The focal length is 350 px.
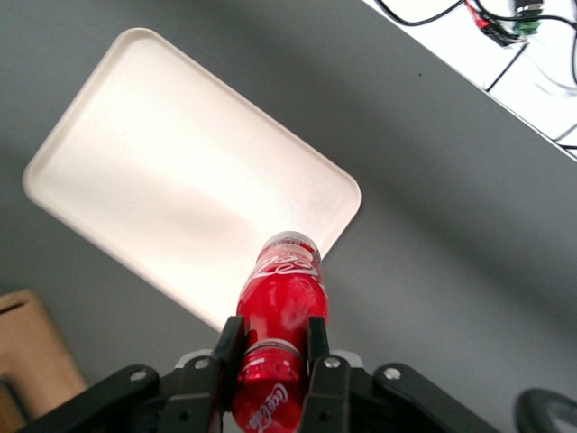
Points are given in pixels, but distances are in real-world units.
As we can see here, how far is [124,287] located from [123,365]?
0.365 ft

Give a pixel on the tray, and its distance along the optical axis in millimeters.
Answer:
(162,162), 471 millimeters

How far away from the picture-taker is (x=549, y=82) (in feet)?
1.644

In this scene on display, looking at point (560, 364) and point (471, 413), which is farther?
point (560, 364)

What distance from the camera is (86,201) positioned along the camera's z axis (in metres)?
0.468

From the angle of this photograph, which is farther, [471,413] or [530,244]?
[530,244]

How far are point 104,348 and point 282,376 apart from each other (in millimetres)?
461

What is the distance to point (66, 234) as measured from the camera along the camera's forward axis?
47.1 cm

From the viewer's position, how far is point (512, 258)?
0.504 meters

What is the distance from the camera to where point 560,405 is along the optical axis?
1.407 feet

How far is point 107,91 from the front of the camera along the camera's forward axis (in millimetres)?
464

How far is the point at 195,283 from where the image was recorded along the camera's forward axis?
18.95 inches

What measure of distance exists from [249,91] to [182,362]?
0.424 m

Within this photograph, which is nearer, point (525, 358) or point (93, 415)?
point (93, 415)

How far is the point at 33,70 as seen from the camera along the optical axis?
459 mm

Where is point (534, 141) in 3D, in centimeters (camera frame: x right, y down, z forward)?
(34.9, -11.0, 49.7)

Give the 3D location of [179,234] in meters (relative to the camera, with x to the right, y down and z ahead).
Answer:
(-0.155, 0.024, 0.477)

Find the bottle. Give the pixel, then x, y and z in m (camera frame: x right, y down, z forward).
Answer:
(281,307), at (-0.005, 0.042, 0.163)
